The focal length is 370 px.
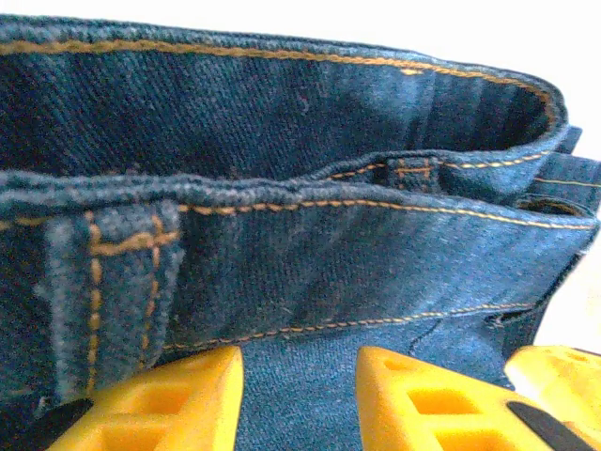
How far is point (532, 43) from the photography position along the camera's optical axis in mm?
163

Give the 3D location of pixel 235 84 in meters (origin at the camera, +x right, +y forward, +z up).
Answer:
(-0.014, 0.090, 0.035)

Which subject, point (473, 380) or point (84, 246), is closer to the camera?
point (84, 246)

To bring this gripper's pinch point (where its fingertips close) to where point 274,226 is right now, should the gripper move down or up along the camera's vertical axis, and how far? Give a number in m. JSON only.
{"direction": "up", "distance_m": 0.035}

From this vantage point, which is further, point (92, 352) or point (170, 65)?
point (170, 65)

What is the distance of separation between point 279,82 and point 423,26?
2.60 inches

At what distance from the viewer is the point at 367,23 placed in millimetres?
114

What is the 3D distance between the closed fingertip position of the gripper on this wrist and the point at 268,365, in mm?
20

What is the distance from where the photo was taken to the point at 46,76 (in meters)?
0.072

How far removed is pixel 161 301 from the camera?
63 mm

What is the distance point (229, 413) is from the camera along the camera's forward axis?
0.083 meters

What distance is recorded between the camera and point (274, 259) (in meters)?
0.077

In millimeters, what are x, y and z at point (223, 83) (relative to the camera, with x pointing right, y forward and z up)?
(-17, 89, 35)

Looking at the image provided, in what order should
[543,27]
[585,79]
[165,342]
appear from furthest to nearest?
1. [585,79]
2. [543,27]
3. [165,342]

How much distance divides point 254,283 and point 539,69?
0.581 ft

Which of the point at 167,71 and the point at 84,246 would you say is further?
the point at 167,71

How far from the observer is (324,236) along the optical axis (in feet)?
0.261

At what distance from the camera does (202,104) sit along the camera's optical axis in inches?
3.45

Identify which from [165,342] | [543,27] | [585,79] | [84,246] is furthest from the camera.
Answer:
[585,79]

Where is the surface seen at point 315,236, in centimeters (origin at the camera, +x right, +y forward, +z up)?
(0.4, 7.8, -0.2)

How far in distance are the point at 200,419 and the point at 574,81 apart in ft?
0.771

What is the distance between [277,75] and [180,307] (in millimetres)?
62

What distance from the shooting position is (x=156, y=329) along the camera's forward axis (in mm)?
66

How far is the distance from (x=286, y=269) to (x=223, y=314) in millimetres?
16

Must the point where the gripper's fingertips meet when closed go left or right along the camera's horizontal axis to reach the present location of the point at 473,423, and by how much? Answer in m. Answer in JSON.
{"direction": "right", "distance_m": 0.028}

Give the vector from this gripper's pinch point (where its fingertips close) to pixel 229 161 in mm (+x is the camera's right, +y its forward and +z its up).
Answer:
(-18, 3, 52)

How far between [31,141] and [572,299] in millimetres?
338
